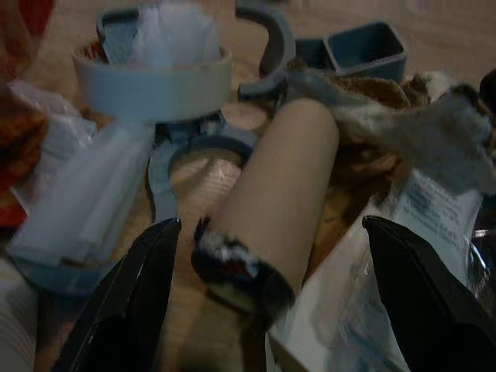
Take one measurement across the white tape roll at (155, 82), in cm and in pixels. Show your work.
Actual span ≈ 7.2 cm
Opposite edges: (78, 79), (230, 86)
Span in pixels = √((230 - 78)² + (86 - 79)²) = 152 px
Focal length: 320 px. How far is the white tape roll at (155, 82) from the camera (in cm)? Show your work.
Depth = focal length × actual span / span in pixels = 320 × 7.2 / 152 = 15.2 cm
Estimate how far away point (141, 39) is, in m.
0.146
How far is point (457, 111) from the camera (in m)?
0.127
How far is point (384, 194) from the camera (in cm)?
16.7
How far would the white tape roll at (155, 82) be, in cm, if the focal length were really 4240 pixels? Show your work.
Depth = focal length × actual span / span in pixels = 4240 × 7.2 / 152 = 200.8 cm
